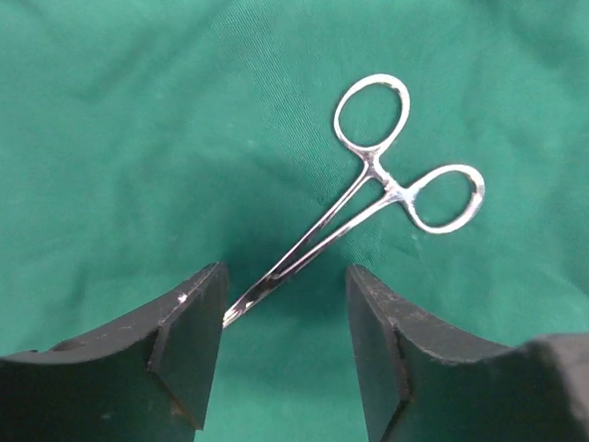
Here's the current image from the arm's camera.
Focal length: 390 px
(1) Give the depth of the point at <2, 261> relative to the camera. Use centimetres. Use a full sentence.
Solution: Measured from the camera, the point at <2, 261> is 15.4 centimetres away.
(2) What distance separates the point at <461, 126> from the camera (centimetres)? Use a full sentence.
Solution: The camera is separated from the point at <461, 126> by 13.5 centimetres.
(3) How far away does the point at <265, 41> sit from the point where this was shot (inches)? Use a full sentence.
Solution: The point at <265, 41> appears at a camera distance of 5.1 inches.
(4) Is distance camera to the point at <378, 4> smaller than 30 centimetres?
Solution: Yes
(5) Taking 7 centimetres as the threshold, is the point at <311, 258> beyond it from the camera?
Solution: Yes
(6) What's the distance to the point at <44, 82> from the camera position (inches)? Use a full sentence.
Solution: Looking through the camera, the point at <44, 82> is about 5.4 inches away.
